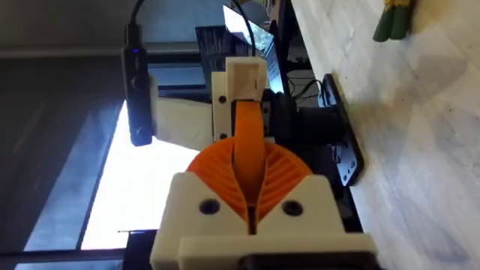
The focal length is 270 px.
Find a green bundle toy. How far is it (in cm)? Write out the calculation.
Location: (395, 19)
Edge pixels: (380, 19), (410, 22)
Apparent size = sqrt((410 - 380)^2 + (22 - 19)^2) = 30 px
Real size ≈ 2.9 cm
Depth = focal length * real size / apparent size = 270 * 2.9 / 30 = 26.1 cm
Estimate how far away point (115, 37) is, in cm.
411.9
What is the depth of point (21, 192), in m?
2.896
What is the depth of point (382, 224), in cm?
33.8
